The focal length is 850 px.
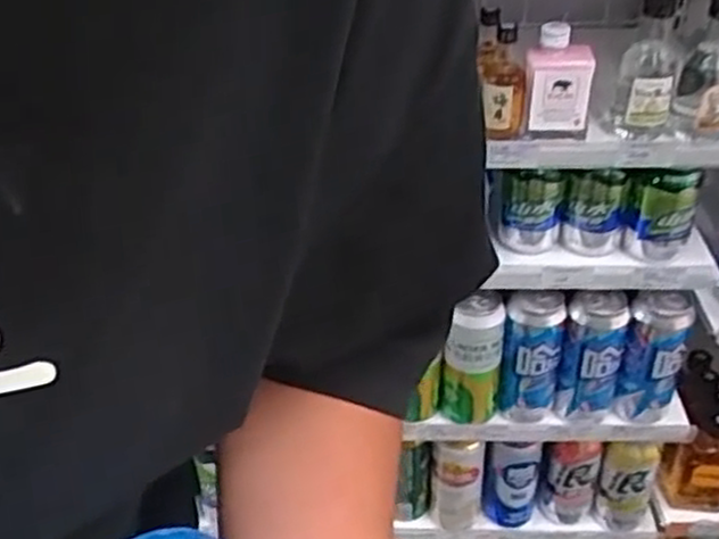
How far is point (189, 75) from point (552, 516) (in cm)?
102.5

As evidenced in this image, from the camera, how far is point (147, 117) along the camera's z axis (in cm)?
21.5

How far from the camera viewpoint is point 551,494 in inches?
43.67

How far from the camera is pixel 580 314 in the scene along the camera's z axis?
2.983ft

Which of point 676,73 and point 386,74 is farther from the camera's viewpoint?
point 676,73

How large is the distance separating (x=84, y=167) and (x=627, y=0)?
37.23 inches

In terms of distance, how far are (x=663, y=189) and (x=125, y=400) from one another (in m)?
0.723

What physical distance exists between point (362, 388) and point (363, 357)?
1.4 centimetres

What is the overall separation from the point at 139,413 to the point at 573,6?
0.933 meters

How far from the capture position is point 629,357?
3.113 feet

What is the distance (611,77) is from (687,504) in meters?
0.599

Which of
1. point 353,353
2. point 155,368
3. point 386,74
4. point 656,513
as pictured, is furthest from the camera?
point 656,513

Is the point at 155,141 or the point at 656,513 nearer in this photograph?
the point at 155,141

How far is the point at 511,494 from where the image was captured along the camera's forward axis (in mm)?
1066

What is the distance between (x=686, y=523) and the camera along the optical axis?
1105 millimetres

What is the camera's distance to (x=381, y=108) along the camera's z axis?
279 mm

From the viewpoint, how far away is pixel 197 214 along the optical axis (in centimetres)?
23.6

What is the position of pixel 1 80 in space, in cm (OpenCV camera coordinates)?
(-8.2, -4.3, 19.2)

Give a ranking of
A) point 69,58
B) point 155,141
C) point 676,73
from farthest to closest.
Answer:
point 676,73 → point 155,141 → point 69,58

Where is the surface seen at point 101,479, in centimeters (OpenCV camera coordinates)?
(-8.0, 6.5, 26.2)

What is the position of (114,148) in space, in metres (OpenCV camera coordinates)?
(-0.062, -0.031, 0.213)

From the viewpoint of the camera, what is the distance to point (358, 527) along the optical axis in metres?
0.341

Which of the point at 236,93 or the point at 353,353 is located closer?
the point at 236,93
